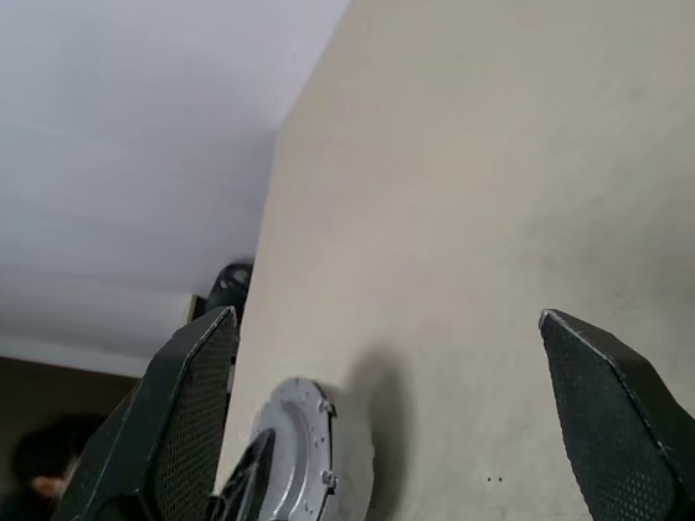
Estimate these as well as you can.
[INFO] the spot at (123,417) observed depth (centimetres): 6.9
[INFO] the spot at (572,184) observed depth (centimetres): 18.3
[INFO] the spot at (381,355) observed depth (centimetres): 27.8
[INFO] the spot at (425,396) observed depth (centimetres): 22.9
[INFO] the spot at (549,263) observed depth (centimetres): 18.4
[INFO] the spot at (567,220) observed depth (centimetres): 18.1
